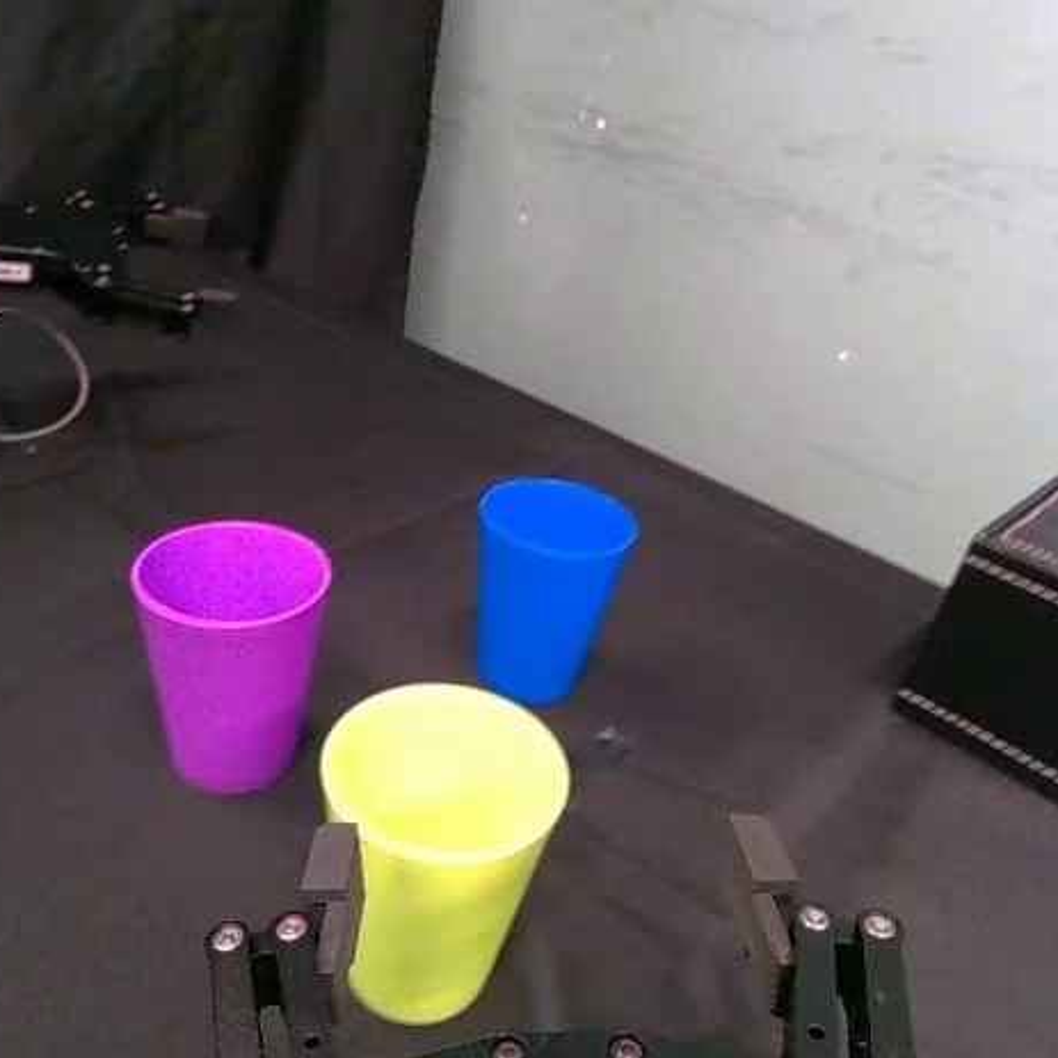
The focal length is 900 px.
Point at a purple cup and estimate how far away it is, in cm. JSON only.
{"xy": [231, 592], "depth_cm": 33.2}
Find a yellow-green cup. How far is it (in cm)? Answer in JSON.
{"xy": [449, 778], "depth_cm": 26.6}
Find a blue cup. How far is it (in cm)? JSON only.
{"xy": [535, 618], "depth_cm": 35.6}
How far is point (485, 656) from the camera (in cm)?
38.7
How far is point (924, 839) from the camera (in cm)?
35.2
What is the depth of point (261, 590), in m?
0.333
